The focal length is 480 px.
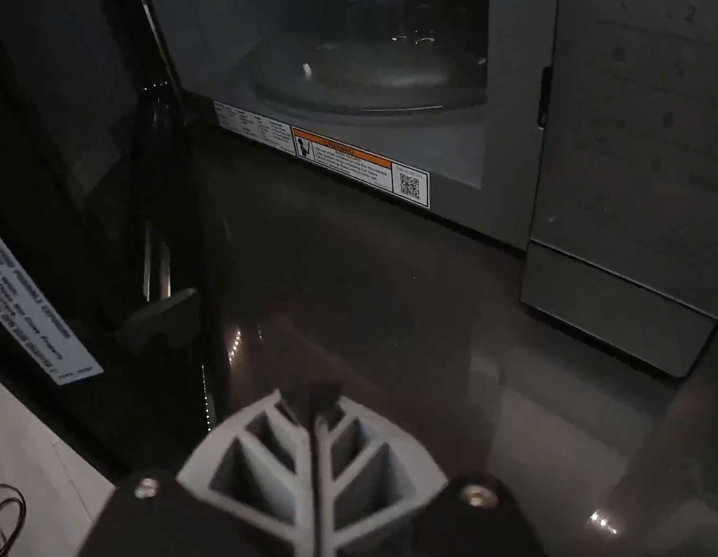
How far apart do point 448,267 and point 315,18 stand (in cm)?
38.9

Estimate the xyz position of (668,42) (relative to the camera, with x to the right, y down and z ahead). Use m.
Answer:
(0.096, -0.072, 0.135)

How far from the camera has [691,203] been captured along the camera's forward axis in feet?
0.53

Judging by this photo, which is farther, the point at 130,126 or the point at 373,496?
the point at 130,126

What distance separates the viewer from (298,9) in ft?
1.73

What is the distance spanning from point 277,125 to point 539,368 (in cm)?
27.2

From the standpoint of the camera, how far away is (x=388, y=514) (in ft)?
0.24

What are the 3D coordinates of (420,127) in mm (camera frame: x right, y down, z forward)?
(43, -103, 322)

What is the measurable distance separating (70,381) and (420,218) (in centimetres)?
24.8

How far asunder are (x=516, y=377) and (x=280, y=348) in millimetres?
127

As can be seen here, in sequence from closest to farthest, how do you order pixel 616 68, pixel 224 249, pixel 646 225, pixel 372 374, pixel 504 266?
1. pixel 616 68
2. pixel 646 225
3. pixel 372 374
4. pixel 504 266
5. pixel 224 249

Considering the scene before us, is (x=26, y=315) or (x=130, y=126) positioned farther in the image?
(x=130, y=126)

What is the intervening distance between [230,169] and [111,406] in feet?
0.98

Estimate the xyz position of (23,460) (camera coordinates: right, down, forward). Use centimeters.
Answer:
(-91.8, 51.3, 115.1)

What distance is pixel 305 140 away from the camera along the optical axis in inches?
14.40

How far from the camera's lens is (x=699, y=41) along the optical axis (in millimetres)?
128

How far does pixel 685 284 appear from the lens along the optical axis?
7.10 inches

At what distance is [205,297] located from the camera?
304mm

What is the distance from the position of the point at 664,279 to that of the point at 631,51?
0.298 ft

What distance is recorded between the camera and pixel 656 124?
0.504ft

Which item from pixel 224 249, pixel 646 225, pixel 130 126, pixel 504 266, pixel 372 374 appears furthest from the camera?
pixel 130 126

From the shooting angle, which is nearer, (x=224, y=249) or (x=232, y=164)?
(x=224, y=249)

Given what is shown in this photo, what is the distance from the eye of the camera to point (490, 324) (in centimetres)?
26.2
